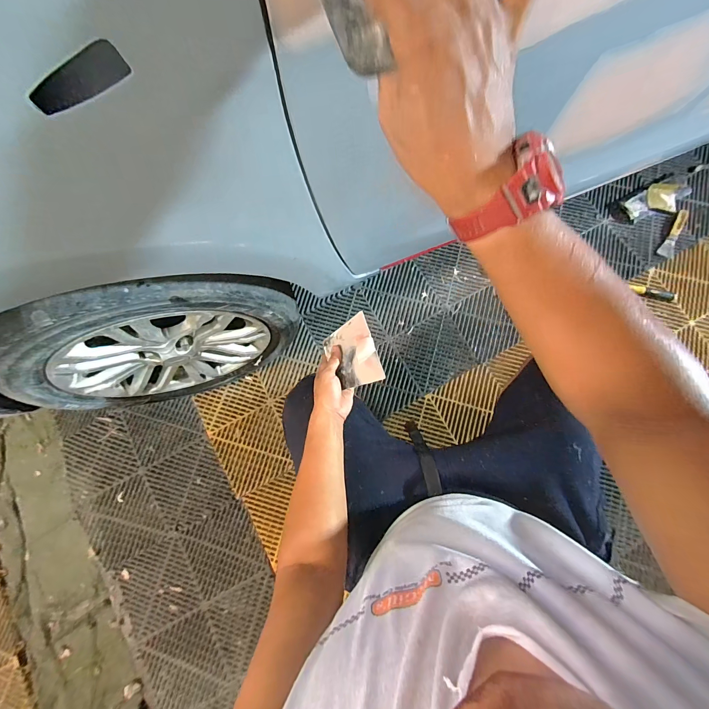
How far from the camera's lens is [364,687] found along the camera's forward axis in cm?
22.7

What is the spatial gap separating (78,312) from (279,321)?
328mm

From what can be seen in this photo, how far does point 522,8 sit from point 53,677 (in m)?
1.46

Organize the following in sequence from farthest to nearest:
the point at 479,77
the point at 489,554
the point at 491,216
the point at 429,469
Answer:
1. the point at 429,469
2. the point at 489,554
3. the point at 491,216
4. the point at 479,77

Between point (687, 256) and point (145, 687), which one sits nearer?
point (145, 687)

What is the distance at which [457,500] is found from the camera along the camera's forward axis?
52.4cm

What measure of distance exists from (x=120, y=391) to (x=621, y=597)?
914mm

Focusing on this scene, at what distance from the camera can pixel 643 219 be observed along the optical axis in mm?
1041

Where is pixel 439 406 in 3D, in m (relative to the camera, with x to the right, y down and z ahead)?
(0.248, 0.153, 0.947)

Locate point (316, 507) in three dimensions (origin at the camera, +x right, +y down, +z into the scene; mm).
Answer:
(-55, 224, 476)

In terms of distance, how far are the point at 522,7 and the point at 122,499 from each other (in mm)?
1186

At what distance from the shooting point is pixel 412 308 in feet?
3.33

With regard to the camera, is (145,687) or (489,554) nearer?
(489,554)

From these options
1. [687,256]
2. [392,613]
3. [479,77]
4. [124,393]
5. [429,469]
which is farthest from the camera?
[687,256]

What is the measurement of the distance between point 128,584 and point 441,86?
1.21m

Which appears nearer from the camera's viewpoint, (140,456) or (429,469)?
(429,469)

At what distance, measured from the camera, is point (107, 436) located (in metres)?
0.94

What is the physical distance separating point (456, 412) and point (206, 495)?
739 millimetres

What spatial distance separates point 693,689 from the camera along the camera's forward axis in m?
0.17

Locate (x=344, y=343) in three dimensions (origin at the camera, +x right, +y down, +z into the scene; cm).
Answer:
(-1.9, -2.2, 63.2)

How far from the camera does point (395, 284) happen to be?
3.378 feet

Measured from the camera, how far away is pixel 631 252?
3.393ft

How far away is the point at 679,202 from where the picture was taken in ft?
3.47
